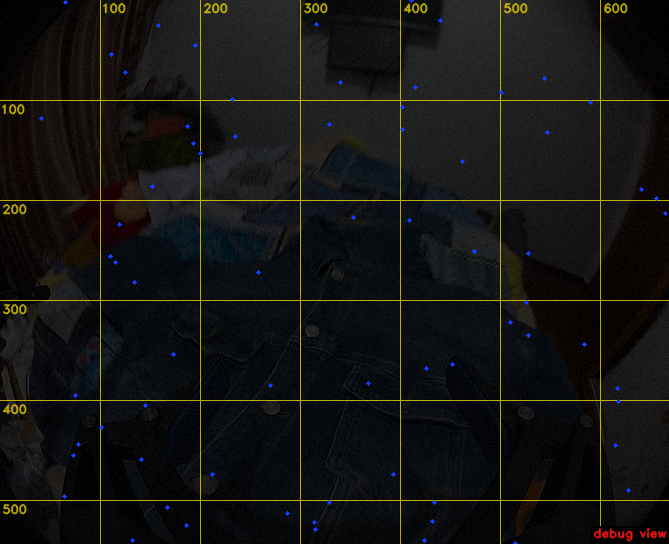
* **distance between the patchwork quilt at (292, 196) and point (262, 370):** 486 millimetres
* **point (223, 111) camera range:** 1342 millimetres
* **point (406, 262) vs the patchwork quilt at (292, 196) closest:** point (406, 262)
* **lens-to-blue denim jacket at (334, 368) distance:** 258 millimetres
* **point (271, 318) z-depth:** 314 millimetres
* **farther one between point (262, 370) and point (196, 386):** point (262, 370)
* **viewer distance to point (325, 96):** 1221 millimetres
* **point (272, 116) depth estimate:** 1349 millimetres
